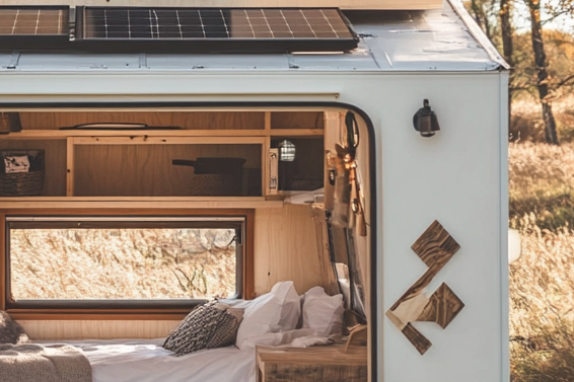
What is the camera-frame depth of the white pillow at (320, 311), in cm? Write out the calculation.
Edge pixels: (321, 286), (321, 334)
Physical size parallel to the image plane ≈ 26.8 cm
Apparent size = 334 - 286 = 48 px
Focal length ≈ 1130 px
Distance = focal length × physical size / apparent size = 1130 × 26.8 / 48 = 630.9 cm
